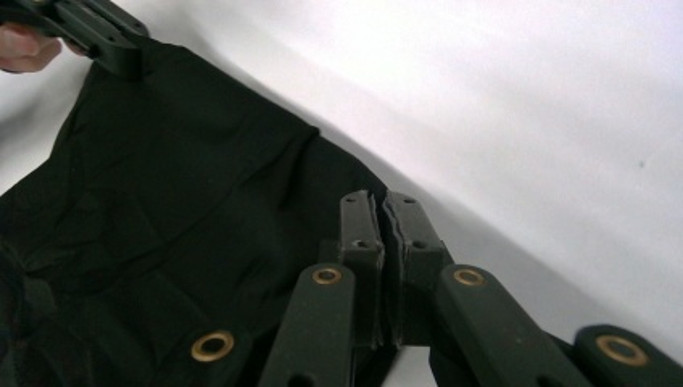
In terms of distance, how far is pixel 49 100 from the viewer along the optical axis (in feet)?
0.965

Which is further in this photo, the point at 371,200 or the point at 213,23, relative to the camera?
the point at 213,23

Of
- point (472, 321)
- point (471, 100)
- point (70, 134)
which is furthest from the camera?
point (70, 134)

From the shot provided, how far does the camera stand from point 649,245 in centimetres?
9.5

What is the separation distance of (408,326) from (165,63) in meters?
0.218

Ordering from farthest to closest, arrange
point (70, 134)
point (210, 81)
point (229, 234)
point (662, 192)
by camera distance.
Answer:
point (70, 134) → point (210, 81) → point (229, 234) → point (662, 192)

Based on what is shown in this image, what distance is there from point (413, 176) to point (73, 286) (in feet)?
0.598

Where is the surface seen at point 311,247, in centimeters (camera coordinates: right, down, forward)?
(-1.1, 2.0, 13.2)

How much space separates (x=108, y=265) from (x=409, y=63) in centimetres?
17.9

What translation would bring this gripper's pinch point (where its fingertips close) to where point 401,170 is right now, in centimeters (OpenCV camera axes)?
(1.4, -1.5, 2.1)

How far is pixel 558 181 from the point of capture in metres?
0.110

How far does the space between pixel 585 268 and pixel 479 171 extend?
4.3 cm

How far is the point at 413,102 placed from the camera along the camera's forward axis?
0.475 ft

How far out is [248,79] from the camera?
19.3 centimetres

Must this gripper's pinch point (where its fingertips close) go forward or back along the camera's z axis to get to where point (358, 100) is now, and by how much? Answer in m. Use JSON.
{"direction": "forward", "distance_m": 0.044}

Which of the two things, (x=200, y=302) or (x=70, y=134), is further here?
(x=70, y=134)

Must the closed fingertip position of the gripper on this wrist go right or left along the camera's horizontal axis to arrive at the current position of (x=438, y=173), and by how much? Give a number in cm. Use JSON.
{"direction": "right", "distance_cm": 2.7}

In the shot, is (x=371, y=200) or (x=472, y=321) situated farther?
(x=371, y=200)

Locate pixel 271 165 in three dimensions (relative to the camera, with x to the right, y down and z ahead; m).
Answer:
(-0.033, -0.013, 0.164)

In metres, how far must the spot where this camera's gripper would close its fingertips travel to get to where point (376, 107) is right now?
0.059

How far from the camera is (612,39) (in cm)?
12.2

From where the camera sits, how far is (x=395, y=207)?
0.096 m

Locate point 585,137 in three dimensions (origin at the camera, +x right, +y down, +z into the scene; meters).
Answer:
(0.079, -0.018, 0.112)

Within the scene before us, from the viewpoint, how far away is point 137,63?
0.615 feet

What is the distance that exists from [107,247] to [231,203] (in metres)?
0.079

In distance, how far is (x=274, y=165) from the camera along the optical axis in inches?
6.43

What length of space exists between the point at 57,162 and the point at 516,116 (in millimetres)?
271
